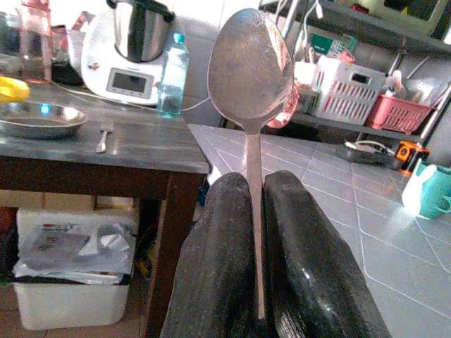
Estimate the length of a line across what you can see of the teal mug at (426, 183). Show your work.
Real size ≈ 11.0 cm
Opposite edges: (426, 162), (426, 218)
Size in pixels = 218 - 162 = 56 px
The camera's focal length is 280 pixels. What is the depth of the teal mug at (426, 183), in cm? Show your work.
Depth = focal length * real size / size in pixels = 280 * 11.0 / 56 = 55.0 cm
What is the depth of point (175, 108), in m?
0.838
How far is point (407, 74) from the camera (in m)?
1.289
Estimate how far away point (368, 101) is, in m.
0.999
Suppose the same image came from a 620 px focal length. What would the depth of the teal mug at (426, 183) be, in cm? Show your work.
Depth = focal length * real size / size in pixels = 620 * 11.0 / 56 = 121.8 cm
